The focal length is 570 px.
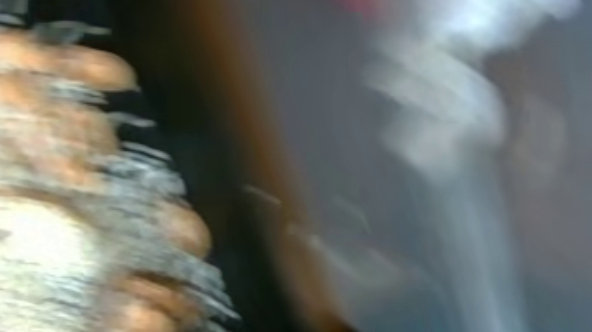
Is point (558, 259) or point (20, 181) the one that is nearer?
point (20, 181)

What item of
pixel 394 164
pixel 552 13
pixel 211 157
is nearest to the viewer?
pixel 211 157

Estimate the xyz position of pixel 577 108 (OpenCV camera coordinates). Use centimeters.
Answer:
(13.9, -2.8, 31.7)

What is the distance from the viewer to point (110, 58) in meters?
0.18

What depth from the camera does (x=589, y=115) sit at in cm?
31.7

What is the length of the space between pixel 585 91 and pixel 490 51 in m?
0.06

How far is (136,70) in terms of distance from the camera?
0.613ft

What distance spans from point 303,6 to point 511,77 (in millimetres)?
122

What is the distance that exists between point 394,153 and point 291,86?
0.200 feet

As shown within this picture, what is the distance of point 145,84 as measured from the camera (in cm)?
18.8

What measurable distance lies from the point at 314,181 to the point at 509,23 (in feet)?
0.33

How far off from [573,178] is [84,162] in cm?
26.7

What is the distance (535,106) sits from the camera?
1.009 feet

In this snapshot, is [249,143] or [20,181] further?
[249,143]

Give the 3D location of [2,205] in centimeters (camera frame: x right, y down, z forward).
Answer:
(-8.9, 1.2, 16.0)

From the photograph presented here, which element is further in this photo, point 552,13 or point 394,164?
point 552,13

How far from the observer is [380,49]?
9.71 inches

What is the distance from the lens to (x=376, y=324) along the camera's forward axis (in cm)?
26.1

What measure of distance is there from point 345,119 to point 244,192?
55 mm

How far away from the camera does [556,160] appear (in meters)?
0.32

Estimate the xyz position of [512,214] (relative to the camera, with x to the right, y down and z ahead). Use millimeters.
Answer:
(108, 26, 308)

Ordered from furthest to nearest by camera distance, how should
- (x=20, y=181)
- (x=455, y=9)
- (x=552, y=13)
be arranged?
(x=552, y=13), (x=455, y=9), (x=20, y=181)

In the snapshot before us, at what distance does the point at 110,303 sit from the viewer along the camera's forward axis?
0.596 feet
